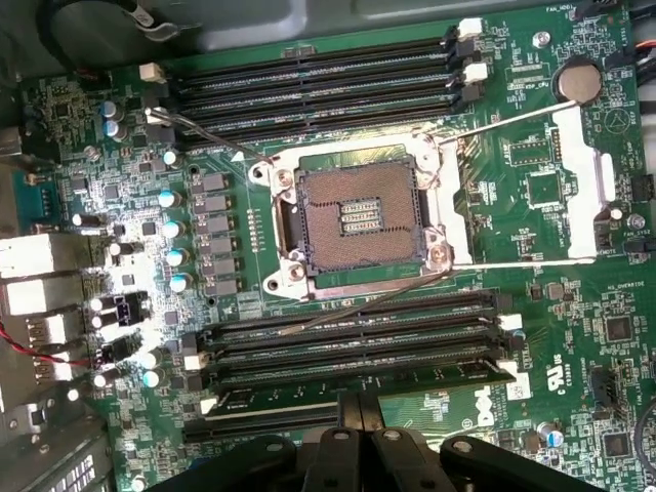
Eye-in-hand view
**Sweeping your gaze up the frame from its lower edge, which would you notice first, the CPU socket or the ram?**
the ram

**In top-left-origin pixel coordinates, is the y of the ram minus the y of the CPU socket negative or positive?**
positive

